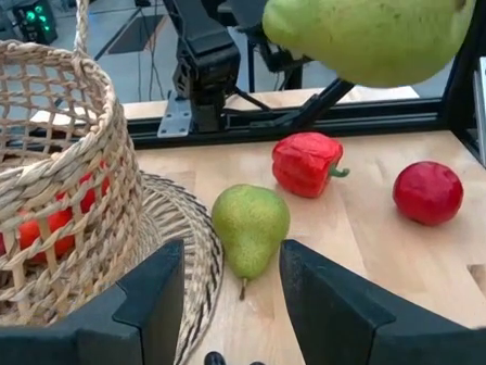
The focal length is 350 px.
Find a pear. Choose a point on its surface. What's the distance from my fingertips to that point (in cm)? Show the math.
Where the fingertips would meet: at (232, 260), depth ≈ 11.0 cm
Pear: at (252, 217), depth ≈ 33.8 cm
Ahead = object depth - fingertip depth = 33.8 - 11.0 = 22.8 cm
Right of the fingertips ≈ 4.0 cm
Down from the fingertips ≈ -0.1 cm
Total distance = √(ahead² + right² + down²) = √(22.8² + 4.0² + (-0.1)²) = 23.1 cm
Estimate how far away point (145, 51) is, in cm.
340.4
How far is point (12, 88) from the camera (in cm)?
41.1
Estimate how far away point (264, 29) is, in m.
0.199
